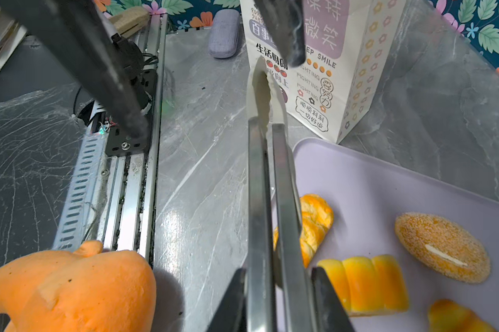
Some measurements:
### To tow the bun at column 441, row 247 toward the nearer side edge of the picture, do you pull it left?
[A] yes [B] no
B

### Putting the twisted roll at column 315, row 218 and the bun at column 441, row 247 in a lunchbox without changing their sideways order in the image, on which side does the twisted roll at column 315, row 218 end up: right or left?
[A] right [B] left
B

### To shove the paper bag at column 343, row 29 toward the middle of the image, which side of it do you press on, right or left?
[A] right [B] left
A

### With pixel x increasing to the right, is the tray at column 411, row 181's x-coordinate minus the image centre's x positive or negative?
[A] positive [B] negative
A

